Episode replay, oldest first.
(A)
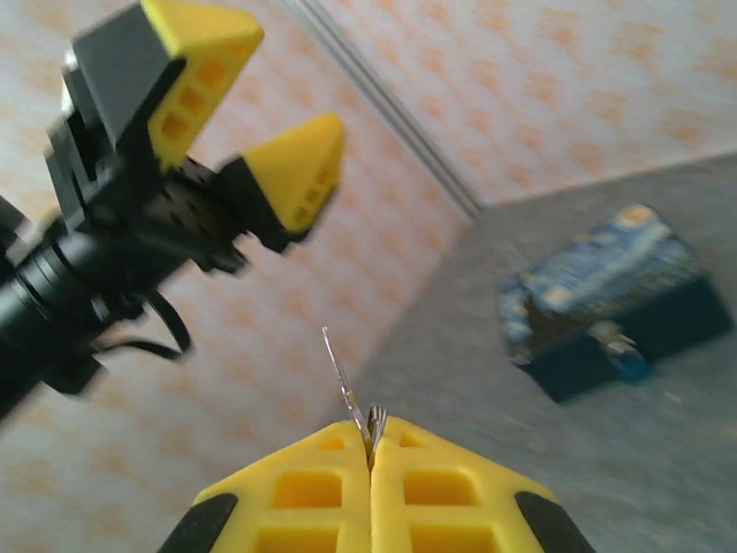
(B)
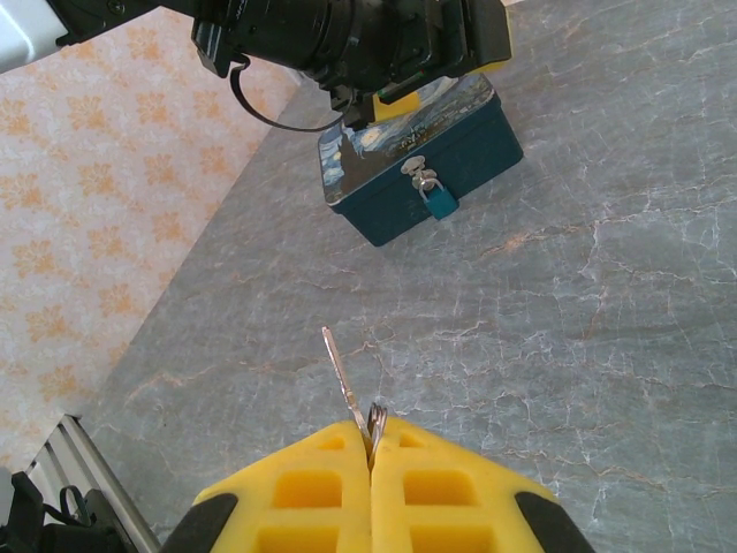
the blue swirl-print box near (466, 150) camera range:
0.385 meters
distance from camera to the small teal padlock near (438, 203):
0.411 meters
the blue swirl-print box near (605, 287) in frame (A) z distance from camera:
0.397 meters
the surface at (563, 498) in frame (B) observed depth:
0.251 meters
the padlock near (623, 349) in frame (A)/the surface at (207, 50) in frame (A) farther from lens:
the padlock near (623, 349) in frame (A)
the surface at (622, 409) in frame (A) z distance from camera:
0.388 meters
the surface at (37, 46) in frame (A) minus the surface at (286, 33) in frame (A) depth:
-0.162 meters
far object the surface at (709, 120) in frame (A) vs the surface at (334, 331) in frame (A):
the surface at (334, 331) in frame (A)
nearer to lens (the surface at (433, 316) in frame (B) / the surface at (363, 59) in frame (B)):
the surface at (363, 59) in frame (B)
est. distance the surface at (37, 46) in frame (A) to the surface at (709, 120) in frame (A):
0.892 meters
